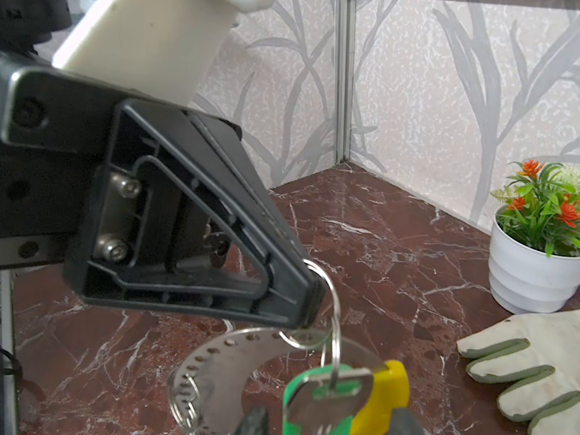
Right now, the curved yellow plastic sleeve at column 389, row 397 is 6 centimeters from the gripper tips.
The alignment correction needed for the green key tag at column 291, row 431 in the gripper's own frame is 1 centimeter left and 3 centimeters down.
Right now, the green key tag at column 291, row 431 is 4 centimeters from the gripper tips.
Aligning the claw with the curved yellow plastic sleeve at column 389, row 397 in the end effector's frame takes 3 centimeters right and 4 centimeters down.
